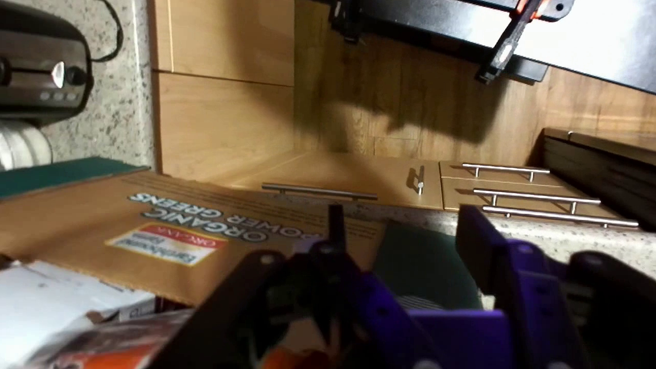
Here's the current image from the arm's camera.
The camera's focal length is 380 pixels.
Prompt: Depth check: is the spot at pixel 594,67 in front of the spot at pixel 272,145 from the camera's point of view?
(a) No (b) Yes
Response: b

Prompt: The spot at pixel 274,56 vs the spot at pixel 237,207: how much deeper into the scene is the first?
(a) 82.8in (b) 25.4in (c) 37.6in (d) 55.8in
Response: b

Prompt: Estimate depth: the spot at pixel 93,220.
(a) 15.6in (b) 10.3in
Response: a

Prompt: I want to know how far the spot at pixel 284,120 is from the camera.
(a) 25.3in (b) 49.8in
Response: b

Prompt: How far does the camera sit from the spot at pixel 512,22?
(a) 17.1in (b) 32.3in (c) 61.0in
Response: a

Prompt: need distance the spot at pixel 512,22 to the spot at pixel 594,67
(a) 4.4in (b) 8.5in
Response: a

